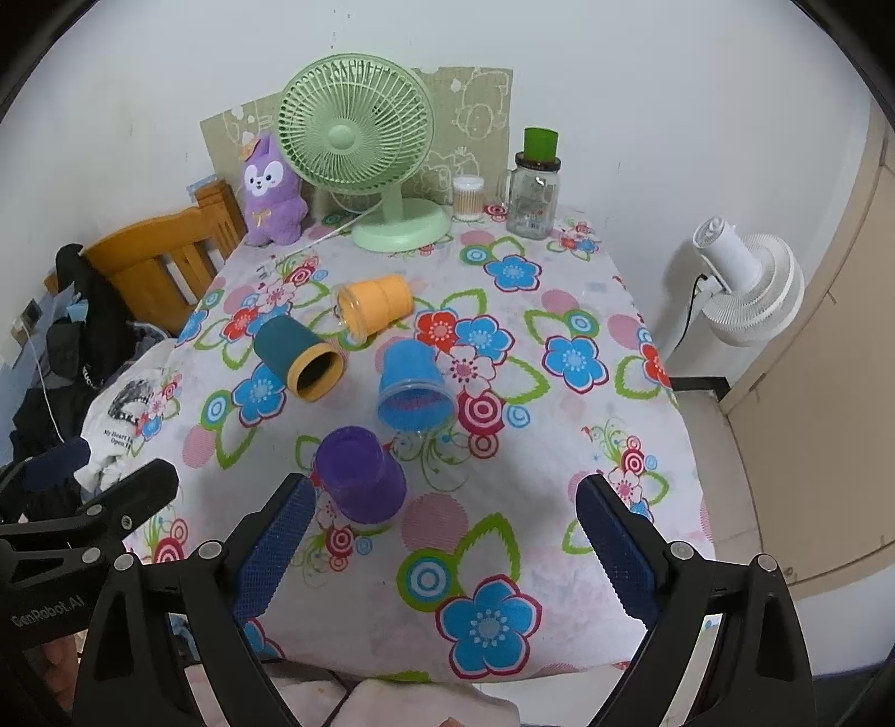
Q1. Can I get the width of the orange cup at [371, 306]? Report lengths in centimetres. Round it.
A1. 6cm, roughly.

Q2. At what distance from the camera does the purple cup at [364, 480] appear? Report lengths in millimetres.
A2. It's roughly 231mm from the lens.

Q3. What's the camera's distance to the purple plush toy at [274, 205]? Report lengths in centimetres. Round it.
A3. Roughly 51cm from the viewpoint.

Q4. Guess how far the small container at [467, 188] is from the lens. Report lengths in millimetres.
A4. 524mm, roughly.

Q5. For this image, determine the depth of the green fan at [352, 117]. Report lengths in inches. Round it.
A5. It's 12in away.

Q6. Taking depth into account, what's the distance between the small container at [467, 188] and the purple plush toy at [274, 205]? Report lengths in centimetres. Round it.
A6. That's roughly 35cm.

